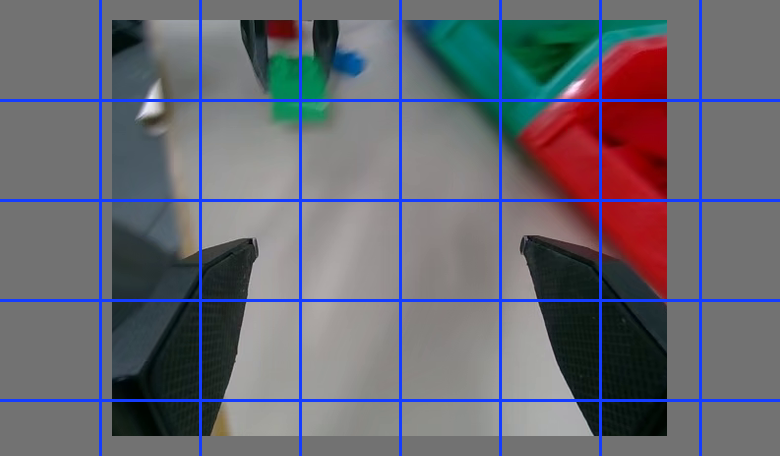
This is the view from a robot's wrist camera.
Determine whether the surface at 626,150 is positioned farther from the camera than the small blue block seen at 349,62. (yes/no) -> No.
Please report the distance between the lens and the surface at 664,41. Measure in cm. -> 20.4cm.
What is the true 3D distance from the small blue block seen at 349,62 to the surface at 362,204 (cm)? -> 13.5cm.
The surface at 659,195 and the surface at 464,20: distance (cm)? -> 17.8cm.
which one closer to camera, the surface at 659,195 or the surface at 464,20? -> The surface at 659,195.
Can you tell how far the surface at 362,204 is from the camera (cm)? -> 21.5cm.
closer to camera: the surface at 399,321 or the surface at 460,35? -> The surface at 399,321.
